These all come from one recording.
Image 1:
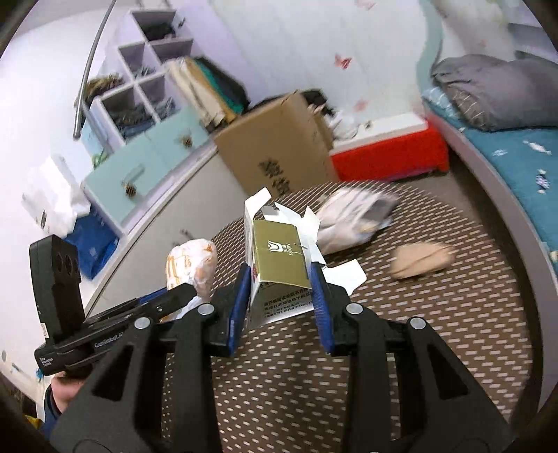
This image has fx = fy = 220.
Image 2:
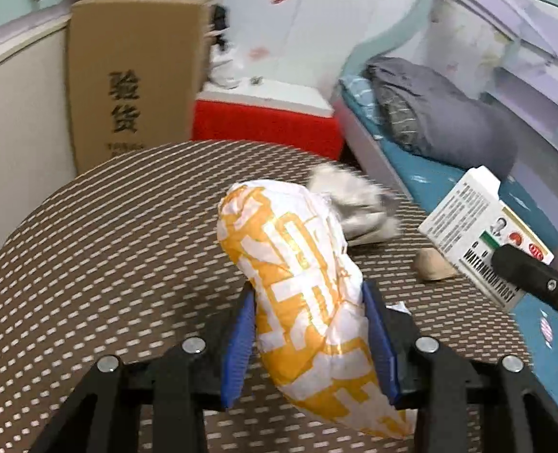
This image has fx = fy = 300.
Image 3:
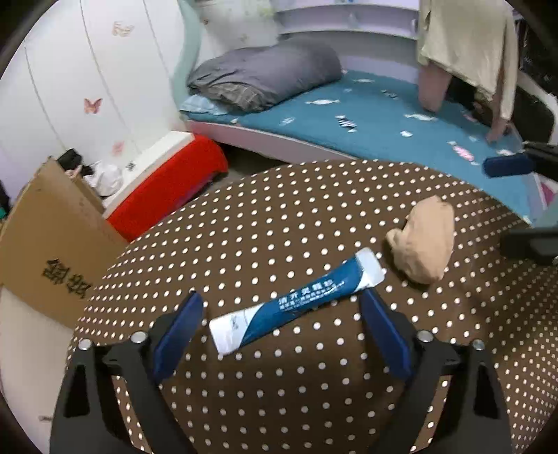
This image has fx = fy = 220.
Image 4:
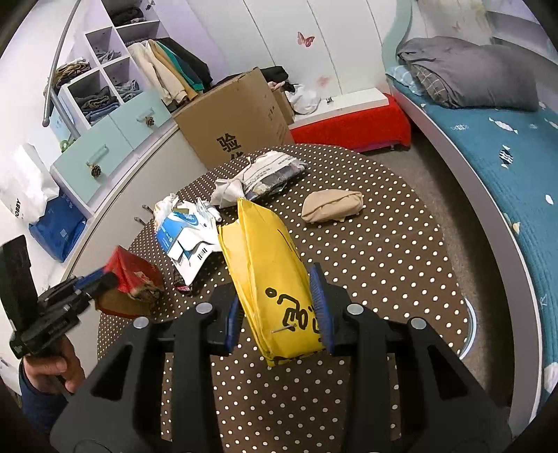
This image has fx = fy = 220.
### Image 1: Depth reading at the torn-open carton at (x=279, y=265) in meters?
~0.102 meters.

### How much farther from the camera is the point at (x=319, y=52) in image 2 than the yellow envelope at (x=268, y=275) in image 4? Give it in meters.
1.334 meters.

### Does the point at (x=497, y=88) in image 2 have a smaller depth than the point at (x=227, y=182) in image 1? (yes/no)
No.

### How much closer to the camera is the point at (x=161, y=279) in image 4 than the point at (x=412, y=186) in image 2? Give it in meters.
0.743 meters.

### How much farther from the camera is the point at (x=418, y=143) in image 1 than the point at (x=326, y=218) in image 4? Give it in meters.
0.851 meters.

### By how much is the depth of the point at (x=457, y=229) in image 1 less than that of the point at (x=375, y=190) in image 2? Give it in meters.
0.162 meters.

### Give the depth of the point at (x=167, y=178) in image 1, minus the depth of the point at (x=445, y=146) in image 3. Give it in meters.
0.307 meters.

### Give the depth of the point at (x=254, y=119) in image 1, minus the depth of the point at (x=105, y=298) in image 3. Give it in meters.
0.754 meters.

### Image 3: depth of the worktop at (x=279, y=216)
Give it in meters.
~0.167 meters.

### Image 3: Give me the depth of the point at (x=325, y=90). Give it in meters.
~1.049 meters.

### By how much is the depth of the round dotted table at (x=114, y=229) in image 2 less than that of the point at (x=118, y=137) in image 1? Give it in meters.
0.446 meters.

